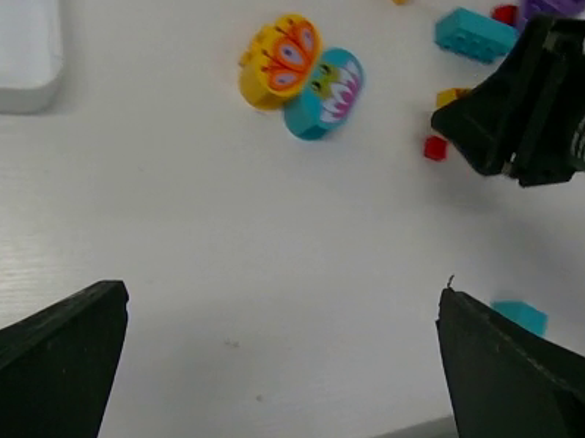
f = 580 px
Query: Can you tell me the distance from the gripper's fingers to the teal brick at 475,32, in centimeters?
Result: ~39.0cm.
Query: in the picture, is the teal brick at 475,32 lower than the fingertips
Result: No.
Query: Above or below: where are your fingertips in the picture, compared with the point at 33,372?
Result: Above.
